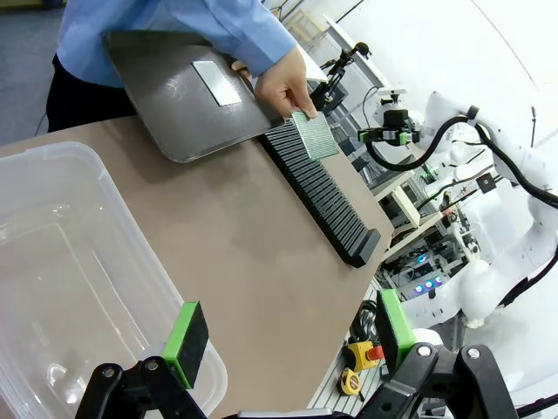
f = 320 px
Question: What is the distance between the camera and the spot at pixel (197, 369)? No need to be exact. Write numbers in words.
Answer: One hundred fourteen millimetres

Question: What is the distance between the camera and the spot at pixel (251, 371)? No need to be exact. Write numbers in words.
Answer: Four hundred thirty-seven millimetres

Question: What is the distance between the camera and the spot at pixel (373, 68)? No need to be exact. Write numbers in words.
Answer: Three thousand fifty-nine millimetres

Question: What is the distance between the camera and the spot at pixel (423, 133)? No need to be exact. Write numbers in words.
Answer: Seven hundred fourteen millimetres

Question: What is the distance between the camera and the spot at pixel (177, 91)? No need to be exact. Write numbers in words.
Answer: Five hundred thirty-six millimetres

